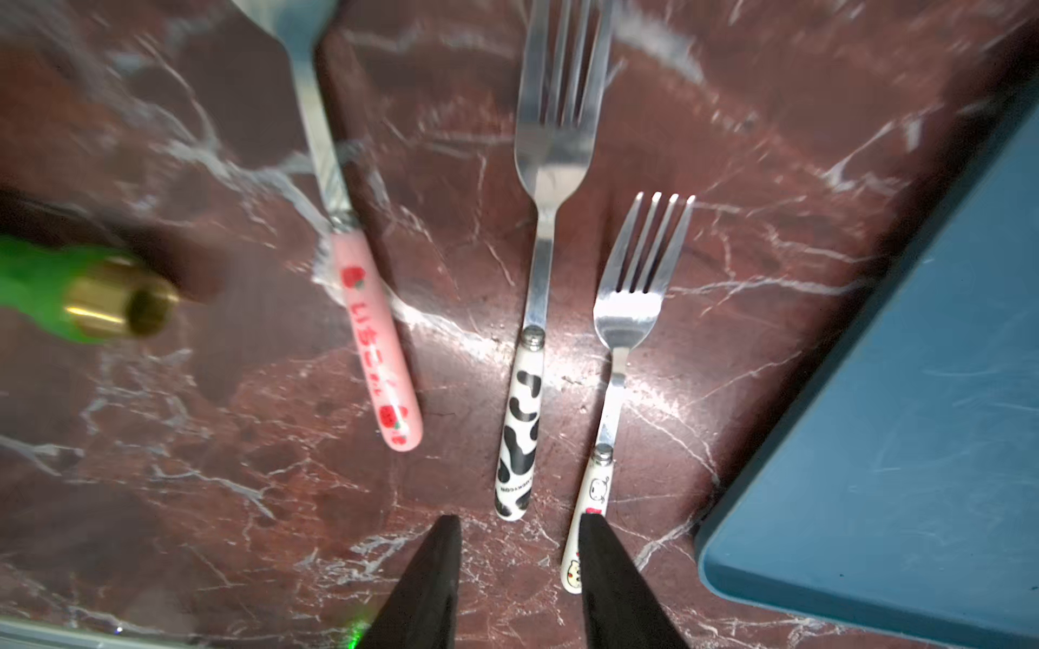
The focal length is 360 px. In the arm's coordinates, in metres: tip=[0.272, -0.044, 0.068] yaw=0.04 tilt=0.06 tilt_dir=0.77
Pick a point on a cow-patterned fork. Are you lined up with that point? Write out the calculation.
Cow-patterned fork: at (539, 270)
Going straight down, the gripper lands at: (513, 415)
Error right in the picture ≈ 0.010 m
Error up in the picture ≈ 0.050 m
Picture right, in the arm's axes = (cos(yaw), sin(yaw)) = (cos(0.04), sin(0.04)) = (0.999, 0.040)
Picture up, in the arm's axes = (-sin(yaw), cos(yaw)) = (-0.040, 0.999)
Move = error right × picture right + error up × picture up = 0.010 × (0.999, 0.040) + 0.050 × (-0.040, 0.999) = (0.008, 0.050) m
New position = tip + move = (0.272, -0.044) + (0.008, 0.050) = (0.280, 0.006) m
Distance to move = √(0.008² + 0.050²) = 0.051 m
Lined up (within 0.02 m)? 0.051 ≥ 0.02, so no
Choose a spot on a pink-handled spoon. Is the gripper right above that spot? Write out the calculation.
Pink-handled spoon: at (374, 348)
Going straight down, the gripper lands at: (513, 415)
Error right in the picture ≈ -0.046 m
Error up in the picture ≈ 0.028 m
Picture right, in the arm's axes = (cos(yaw), sin(yaw)) = (cos(0.04), sin(0.04)) = (0.999, 0.040)
Picture up, in the arm's axes = (-sin(yaw), cos(yaw)) = (-0.040, 0.999)
Move = error right × picture right + error up × picture up = -0.046 × (0.999, 0.040) + 0.028 × (-0.040, 0.999) = (-0.047, 0.026) m
New position = tip + move = (0.272, -0.044) + (-0.047, 0.026) = (0.225, -0.018) m
Distance to move = √((-0.047)² + 0.026²) = 0.054 m
Lined up (within 0.02 m)? 0.054 ≥ 0.02, so no
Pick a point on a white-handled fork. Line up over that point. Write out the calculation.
White-handled fork: at (619, 359)
Going straight down, the gripper lands at: (513, 415)
Error right in the picture ≈ 0.040 m
Error up in the picture ≈ 0.017 m
Picture right, in the arm's axes = (cos(yaw), sin(yaw)) = (cos(0.04), sin(0.04)) = (0.999, 0.040)
Picture up, in the arm's axes = (-sin(yaw), cos(yaw)) = (-0.040, 0.999)
Move = error right × picture right + error up × picture up = 0.040 × (0.999, 0.040) + 0.017 × (-0.040, 0.999) = (0.039, 0.019) m
New position = tip + move = (0.272, -0.044) + (0.039, 0.019) = (0.311, -0.025) m
Distance to move = √(0.039² + 0.019²) = 0.043 m
Already lined up (within 0.02 m)? 0.043 ≥ 0.02, so no
